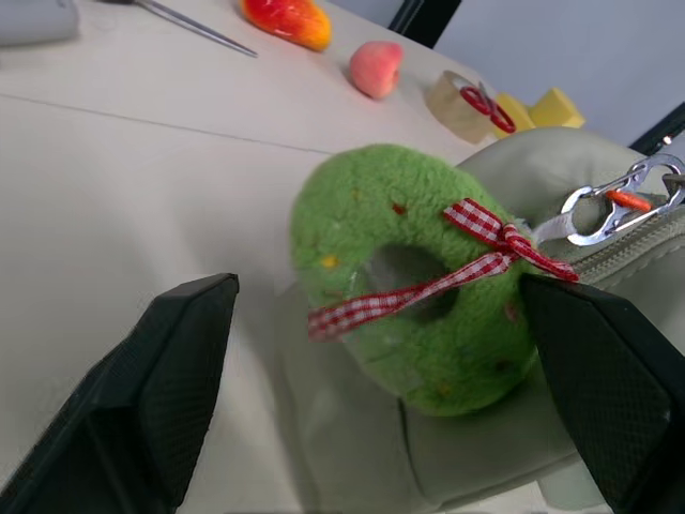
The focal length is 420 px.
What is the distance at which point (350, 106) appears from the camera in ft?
1.42

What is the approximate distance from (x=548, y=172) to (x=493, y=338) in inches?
2.19

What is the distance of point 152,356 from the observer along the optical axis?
63 millimetres

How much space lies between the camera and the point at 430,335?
103mm

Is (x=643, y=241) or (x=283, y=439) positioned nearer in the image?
(x=643, y=241)

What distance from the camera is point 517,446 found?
0.10 metres

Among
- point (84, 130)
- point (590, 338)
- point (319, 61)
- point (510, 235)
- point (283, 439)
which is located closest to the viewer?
point (590, 338)

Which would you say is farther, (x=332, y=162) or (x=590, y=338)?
(x=332, y=162)

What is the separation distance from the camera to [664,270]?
10.3 centimetres

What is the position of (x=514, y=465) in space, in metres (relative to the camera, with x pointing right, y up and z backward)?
(0.040, -0.048, -0.098)

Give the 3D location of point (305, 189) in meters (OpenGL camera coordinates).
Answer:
(-0.010, 0.019, -0.114)

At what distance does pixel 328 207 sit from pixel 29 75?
0.747ft

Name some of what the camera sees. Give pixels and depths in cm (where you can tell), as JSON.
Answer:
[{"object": "metal clip", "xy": [606, 205], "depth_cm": 11.5}, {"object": "green plush keychain", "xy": [413, 274]}]

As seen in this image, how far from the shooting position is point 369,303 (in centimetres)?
10.2

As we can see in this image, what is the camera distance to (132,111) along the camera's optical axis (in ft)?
0.84

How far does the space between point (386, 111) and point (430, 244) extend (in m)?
0.41

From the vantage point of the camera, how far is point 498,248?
0.10m

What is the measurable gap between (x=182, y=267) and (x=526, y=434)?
0.17 metres
